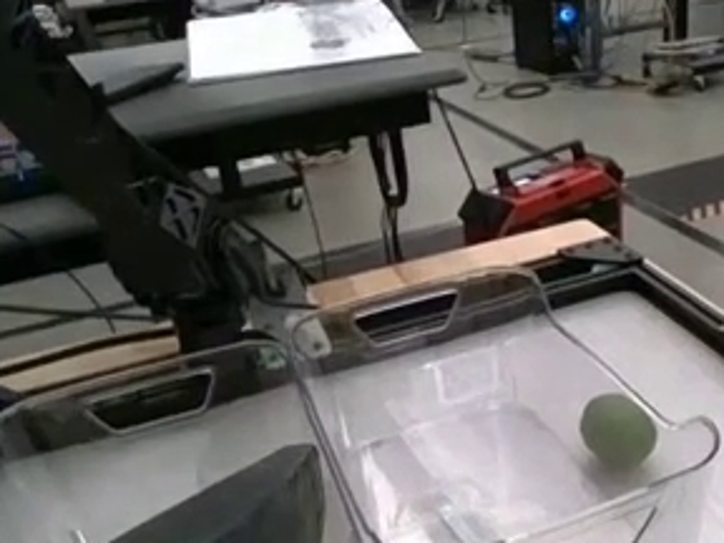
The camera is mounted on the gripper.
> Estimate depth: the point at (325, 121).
1014 millimeters
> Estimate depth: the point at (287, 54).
1153 millimeters
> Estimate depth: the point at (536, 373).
595 millimeters
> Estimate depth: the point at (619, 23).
5455 millimeters
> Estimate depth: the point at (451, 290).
742 millimeters
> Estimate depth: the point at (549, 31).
5282 millimeters
